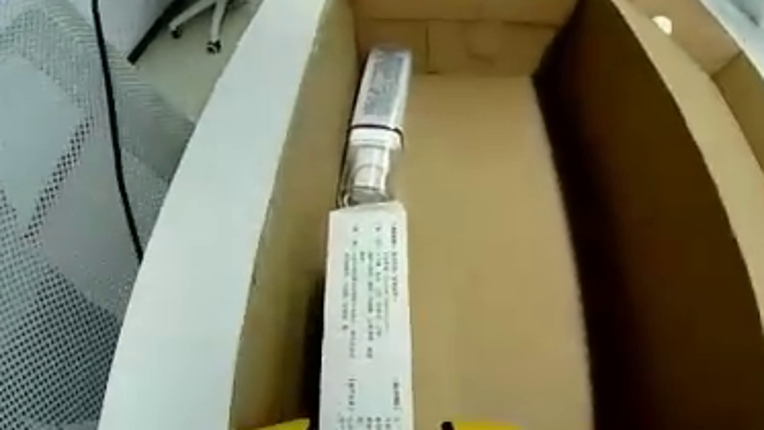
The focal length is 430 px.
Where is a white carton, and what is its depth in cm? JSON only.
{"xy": [365, 365], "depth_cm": 12.4}
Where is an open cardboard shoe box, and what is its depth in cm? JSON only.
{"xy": [478, 263], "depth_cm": 20.8}
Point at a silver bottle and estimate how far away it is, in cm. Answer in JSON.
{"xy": [377, 119], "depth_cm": 22.3}
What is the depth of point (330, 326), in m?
0.13
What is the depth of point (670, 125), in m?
0.15
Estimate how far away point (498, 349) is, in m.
0.18
